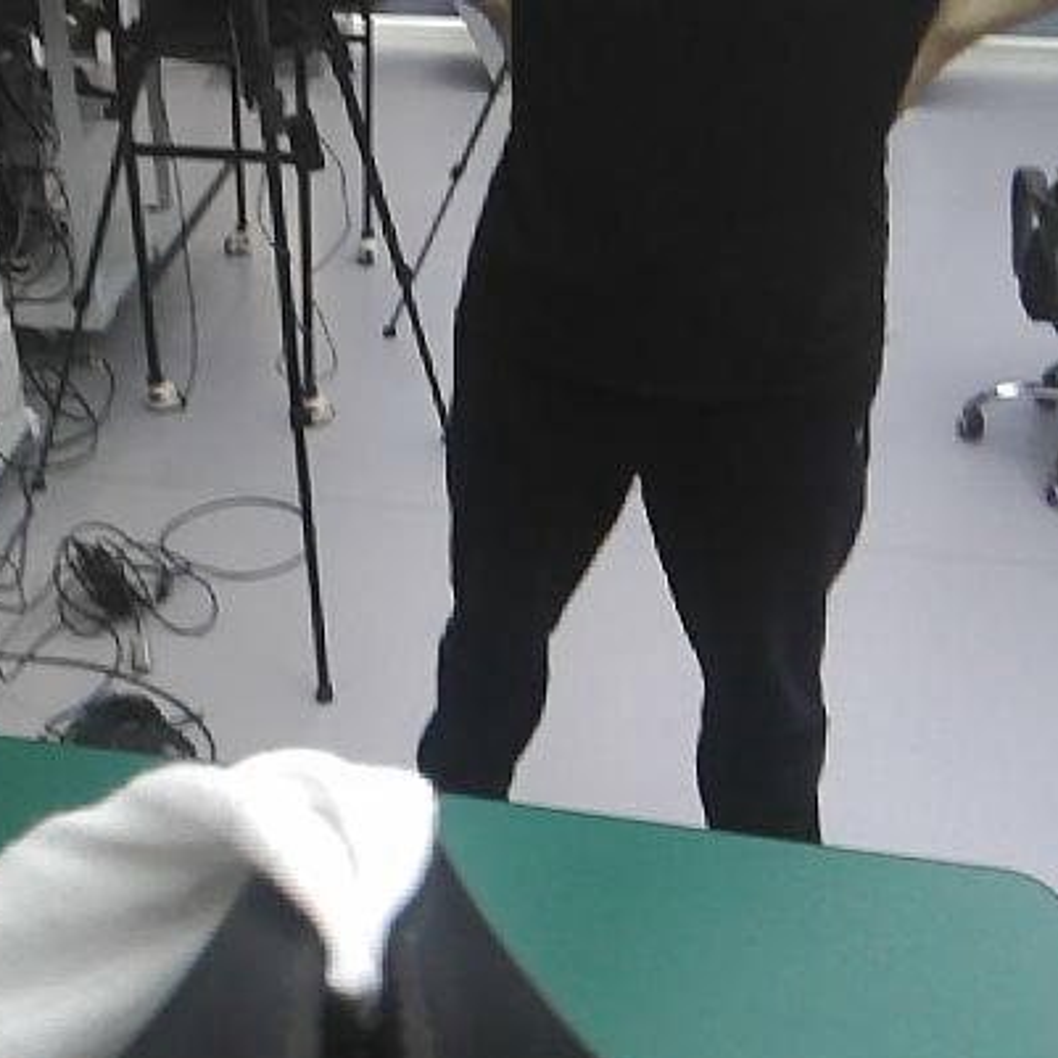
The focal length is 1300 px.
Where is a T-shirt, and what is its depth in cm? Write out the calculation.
Position in the image: (684, 230)
Edge pixels: (504, 151), (887, 211)
Size in the image = sqrt((887 - 504)**2 + (211 - 151)**2) = 388 px
Real size ~ 30.6 cm
Depth = focal length * real size / size in the image = 1300 * 30.6 / 388 = 102.5 cm
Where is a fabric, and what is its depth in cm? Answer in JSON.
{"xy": [753, 489], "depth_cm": 116.9}
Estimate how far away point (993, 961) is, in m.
0.726
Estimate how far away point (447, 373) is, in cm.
307.1
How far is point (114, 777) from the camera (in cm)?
85.4
